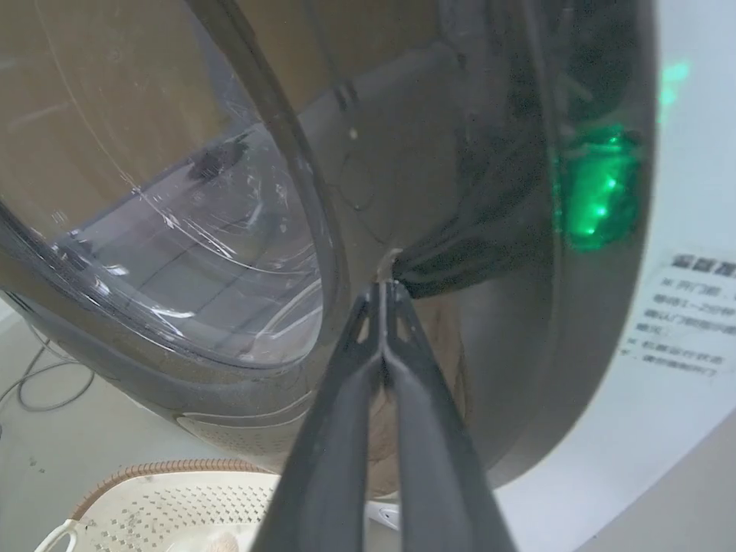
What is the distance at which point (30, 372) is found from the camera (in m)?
0.78

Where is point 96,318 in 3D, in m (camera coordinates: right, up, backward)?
(-0.239, -0.038, -0.330)

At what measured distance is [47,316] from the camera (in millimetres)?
332

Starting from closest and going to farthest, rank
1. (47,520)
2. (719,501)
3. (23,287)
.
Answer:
(23,287) < (719,501) < (47,520)

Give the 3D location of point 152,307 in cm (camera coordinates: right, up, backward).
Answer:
(-19.3, -2.9, -33.7)

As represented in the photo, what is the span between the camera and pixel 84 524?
40.5cm

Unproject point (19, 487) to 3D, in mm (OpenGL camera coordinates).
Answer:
(-577, -350, -598)

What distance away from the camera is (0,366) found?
804 mm

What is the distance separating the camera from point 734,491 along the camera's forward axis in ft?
1.54

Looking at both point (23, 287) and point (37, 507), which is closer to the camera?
point (23, 287)

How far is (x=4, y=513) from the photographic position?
567 mm

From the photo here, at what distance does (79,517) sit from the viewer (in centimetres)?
40.2

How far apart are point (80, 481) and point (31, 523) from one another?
0.08 m

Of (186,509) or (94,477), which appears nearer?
(186,509)

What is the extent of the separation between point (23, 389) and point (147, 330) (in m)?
0.69

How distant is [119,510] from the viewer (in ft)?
1.44

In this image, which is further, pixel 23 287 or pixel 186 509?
pixel 186 509

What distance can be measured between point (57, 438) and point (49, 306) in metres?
0.50

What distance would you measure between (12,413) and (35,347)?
0.573 feet

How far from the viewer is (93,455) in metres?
0.63

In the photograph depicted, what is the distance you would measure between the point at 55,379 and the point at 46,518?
0.29 m

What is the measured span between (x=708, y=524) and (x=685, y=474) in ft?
0.21

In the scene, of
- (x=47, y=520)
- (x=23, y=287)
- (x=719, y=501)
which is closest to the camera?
(x=23, y=287)
